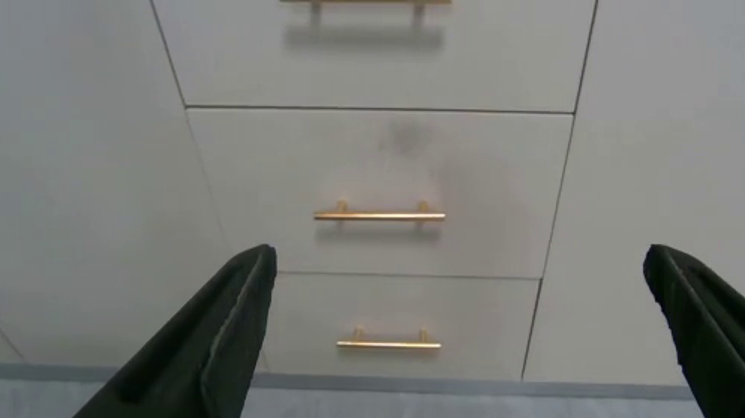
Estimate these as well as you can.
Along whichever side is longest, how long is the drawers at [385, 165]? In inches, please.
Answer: 15.2 in
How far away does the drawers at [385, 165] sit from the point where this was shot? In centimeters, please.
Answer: 54.0 cm
